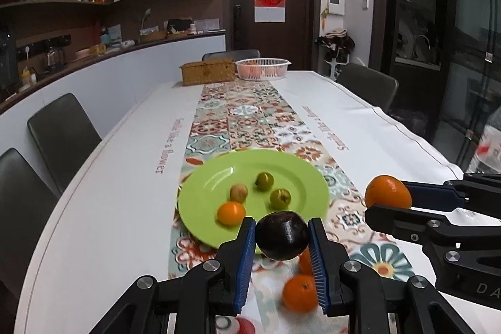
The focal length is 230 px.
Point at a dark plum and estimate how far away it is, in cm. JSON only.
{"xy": [281, 235], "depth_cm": 10.8}
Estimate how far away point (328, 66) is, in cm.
214.5
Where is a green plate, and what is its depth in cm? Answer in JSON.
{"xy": [302, 174], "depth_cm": 35.8}
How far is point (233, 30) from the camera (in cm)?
197.0
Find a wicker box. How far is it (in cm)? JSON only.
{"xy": [208, 72], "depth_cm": 92.3}
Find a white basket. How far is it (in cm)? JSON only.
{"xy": [262, 68], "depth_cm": 92.1}
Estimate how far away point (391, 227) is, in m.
0.118
